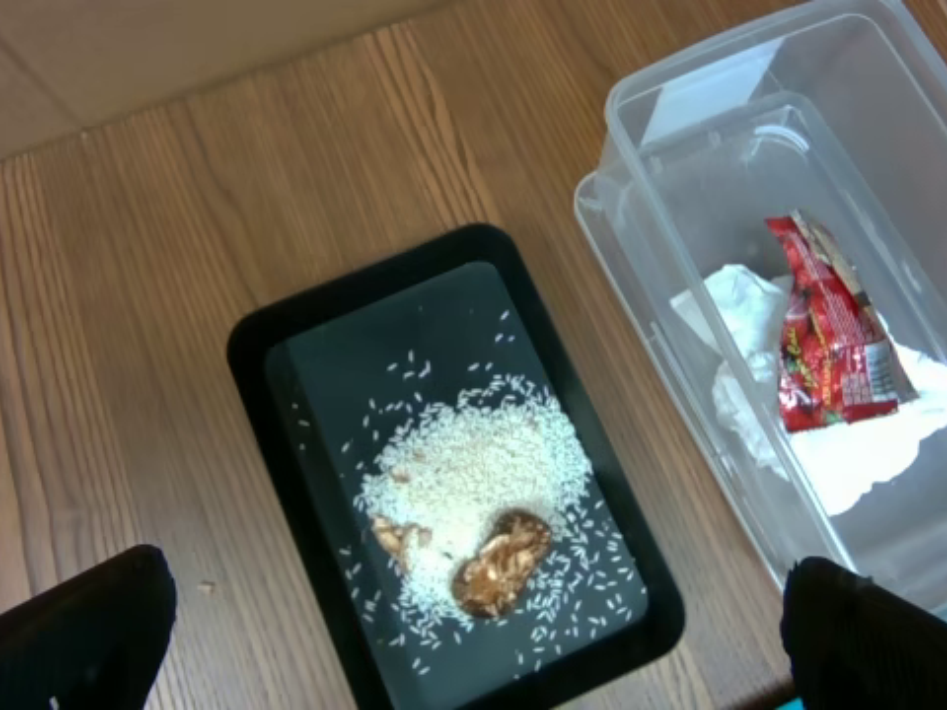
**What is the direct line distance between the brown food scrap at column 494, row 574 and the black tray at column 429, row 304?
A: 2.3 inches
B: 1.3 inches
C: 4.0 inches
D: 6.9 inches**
D

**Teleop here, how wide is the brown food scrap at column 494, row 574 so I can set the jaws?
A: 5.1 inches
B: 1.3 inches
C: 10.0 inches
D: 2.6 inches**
B

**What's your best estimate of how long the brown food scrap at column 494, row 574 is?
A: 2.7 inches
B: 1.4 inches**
A

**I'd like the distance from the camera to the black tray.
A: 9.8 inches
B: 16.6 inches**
B

